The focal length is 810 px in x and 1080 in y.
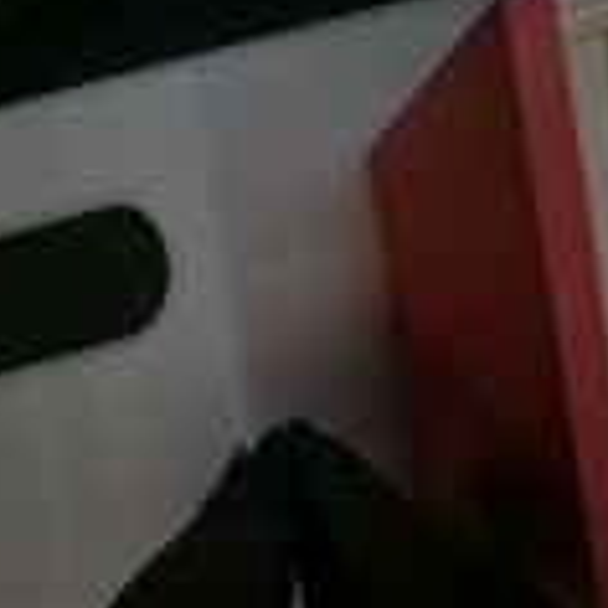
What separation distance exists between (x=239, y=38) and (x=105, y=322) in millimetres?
59

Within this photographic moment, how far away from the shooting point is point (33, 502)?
0.182m

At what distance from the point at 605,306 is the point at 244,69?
115 mm

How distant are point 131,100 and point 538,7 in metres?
0.112

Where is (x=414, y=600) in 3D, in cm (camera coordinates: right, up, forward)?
(1.2, -2.4, 8.6)

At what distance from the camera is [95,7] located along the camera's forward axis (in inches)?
7.34

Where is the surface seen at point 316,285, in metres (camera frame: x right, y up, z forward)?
(0.003, 0.003, 0.194)

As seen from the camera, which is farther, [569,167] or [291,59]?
[291,59]

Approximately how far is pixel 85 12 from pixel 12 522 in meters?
0.090

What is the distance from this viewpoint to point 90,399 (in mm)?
184

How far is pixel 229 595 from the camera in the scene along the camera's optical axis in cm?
8.7

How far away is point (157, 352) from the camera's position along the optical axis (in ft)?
0.614

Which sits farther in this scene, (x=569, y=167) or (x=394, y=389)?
(x=394, y=389)

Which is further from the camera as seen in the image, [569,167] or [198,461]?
[198,461]

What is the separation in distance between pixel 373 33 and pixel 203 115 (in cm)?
4.3

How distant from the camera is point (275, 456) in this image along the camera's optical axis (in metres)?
0.125

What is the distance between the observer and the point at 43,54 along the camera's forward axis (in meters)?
0.184

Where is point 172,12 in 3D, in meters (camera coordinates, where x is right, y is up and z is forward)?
(-0.031, 0.051, 0.190)

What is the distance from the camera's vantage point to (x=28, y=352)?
0.182m

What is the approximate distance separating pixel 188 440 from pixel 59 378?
1.25 inches

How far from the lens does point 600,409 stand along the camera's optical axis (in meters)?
0.096
